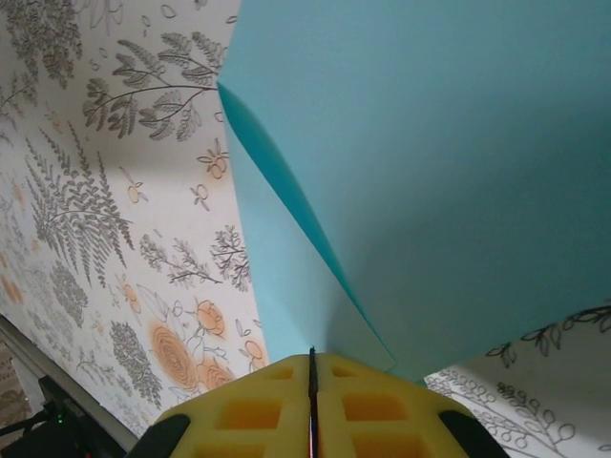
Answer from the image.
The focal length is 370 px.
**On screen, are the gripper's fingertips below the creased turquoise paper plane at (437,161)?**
yes

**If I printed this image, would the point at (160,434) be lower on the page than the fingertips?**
yes

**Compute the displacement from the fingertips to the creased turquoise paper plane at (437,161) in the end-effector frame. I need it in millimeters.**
right by 26 millimeters, then up by 51 millimeters, then forward by 7 millimeters

